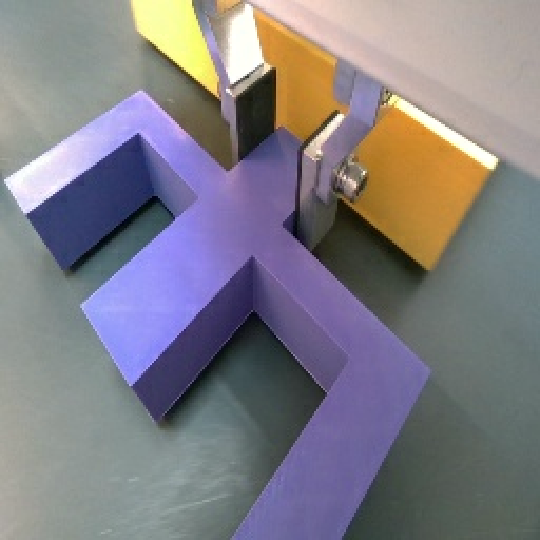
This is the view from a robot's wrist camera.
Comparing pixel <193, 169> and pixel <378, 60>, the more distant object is pixel <193, 169>.
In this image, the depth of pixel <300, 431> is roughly 5.1 inches.
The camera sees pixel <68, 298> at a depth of 5.9 inches.
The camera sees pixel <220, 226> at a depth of 5.4 inches.
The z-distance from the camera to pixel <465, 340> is 5.8 inches.
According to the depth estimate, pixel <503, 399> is 5.3 inches from the camera.
